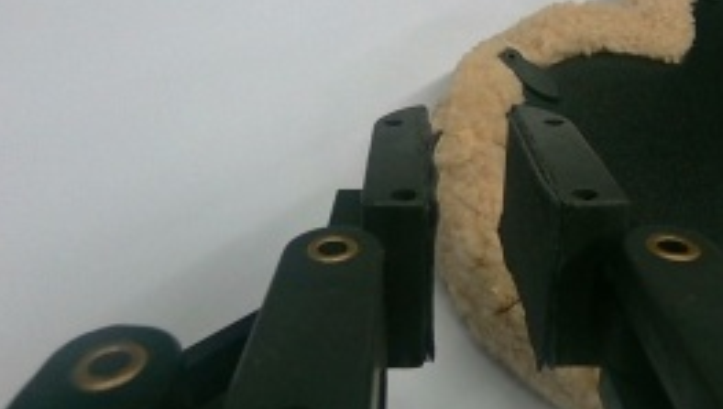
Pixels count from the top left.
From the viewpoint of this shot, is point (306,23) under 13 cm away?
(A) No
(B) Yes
A

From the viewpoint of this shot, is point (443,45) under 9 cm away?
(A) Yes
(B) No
B

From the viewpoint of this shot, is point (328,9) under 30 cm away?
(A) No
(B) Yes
B

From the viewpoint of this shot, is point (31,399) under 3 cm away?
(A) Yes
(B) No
B

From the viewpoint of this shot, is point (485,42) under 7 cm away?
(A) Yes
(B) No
B

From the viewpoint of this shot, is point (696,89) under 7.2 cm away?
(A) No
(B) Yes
A

